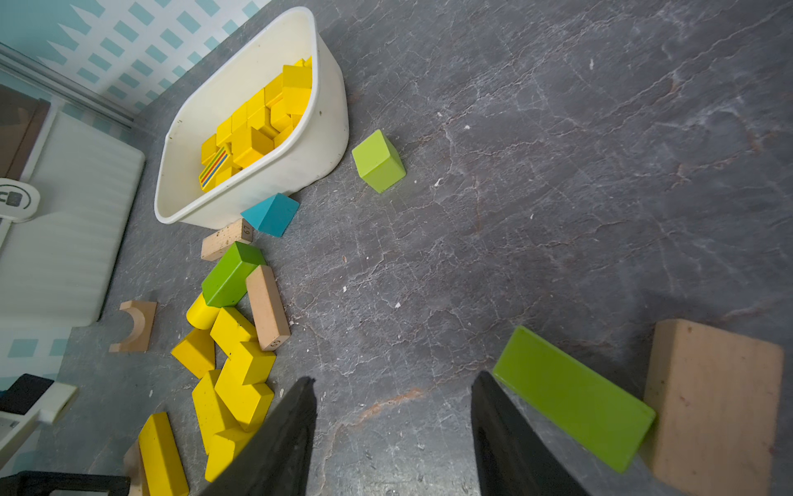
[request] Does the width of the green bar near (224, 288) exceed 1.8 cm? True or false?
[reply] true
[request] The green block near (596, 412) less wide than 1.3 cm? True or false?
[reply] false
[request] From the green bar near (224, 288), how far is the green block near (596, 412)?
[reply] They're about 30.3 cm apart.
